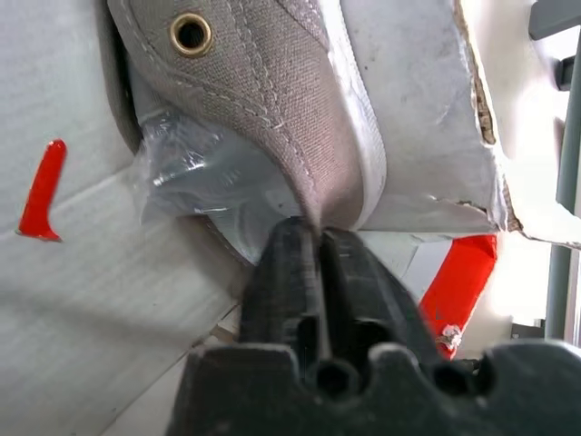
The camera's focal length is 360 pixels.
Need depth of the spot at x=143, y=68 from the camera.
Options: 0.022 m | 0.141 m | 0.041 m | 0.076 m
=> 0.076 m
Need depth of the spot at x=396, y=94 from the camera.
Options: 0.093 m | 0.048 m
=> 0.093 m
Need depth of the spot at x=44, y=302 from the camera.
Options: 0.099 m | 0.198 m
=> 0.099 m
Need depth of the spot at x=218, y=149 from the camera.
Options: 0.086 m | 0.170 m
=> 0.086 m
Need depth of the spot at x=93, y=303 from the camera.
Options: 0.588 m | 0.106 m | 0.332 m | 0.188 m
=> 0.106 m
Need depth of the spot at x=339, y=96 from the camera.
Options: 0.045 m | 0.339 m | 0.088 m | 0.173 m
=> 0.088 m
